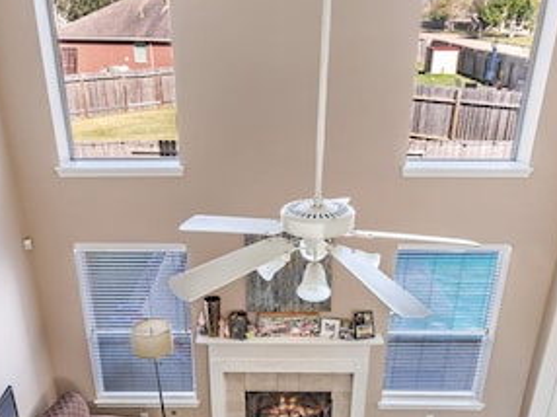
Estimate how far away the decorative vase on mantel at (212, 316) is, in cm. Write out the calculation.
Opposite edges: (212, 295), (212, 337)
True span ≈ 39.9 cm
Span in pixels = 337 − 295 = 42 px
Focal length ≈ 570 px
Distance = focal length × true span ÷ span in pixels = 570 × 39.9 ÷ 42 = 541.5 cm
